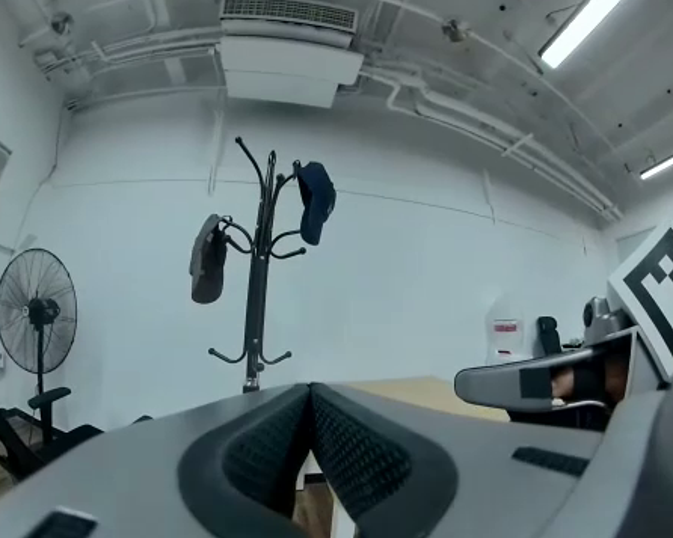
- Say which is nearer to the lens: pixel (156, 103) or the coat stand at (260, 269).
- Closer: the coat stand at (260, 269)
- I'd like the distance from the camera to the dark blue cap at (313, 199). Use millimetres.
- Looks like 684 millimetres.
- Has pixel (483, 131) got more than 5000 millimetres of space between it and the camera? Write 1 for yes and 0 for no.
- 0
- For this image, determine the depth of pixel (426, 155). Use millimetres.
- Depth: 2164 millimetres.
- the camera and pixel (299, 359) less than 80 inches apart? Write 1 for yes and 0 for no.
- 1
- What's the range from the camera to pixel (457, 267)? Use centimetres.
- Maybe 196.0 centimetres.
